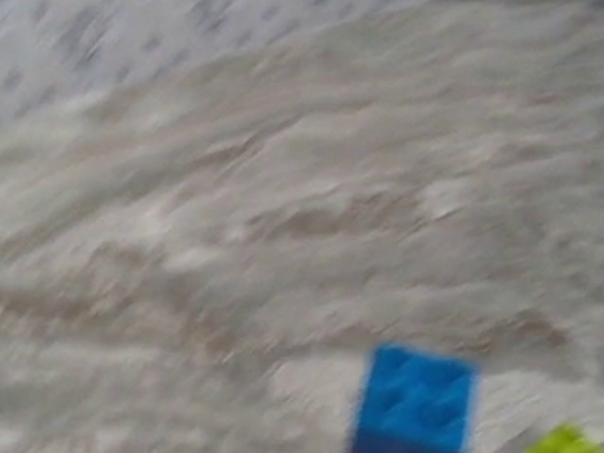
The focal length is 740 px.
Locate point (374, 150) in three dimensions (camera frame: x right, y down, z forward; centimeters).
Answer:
(5.1, -5.3, 53.2)

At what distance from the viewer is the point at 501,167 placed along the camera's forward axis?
53.0cm

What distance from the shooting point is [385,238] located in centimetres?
45.8

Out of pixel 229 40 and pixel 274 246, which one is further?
pixel 229 40

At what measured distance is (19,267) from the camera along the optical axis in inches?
16.19

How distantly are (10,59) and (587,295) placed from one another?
41.3 centimetres

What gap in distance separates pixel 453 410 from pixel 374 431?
23 millimetres

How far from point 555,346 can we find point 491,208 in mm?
118

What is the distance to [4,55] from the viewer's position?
51.7cm

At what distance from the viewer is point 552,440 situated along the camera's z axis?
1.086ft

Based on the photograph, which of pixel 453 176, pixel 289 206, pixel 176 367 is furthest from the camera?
pixel 453 176

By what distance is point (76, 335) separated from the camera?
0.377 meters

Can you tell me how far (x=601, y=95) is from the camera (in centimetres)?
62.3

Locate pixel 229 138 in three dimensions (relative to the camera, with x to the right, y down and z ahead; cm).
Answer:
(-5.2, -6.1, 52.7)

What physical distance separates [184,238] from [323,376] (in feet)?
0.419

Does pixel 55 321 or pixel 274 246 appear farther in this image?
pixel 274 246

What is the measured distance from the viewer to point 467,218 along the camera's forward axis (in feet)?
1.580
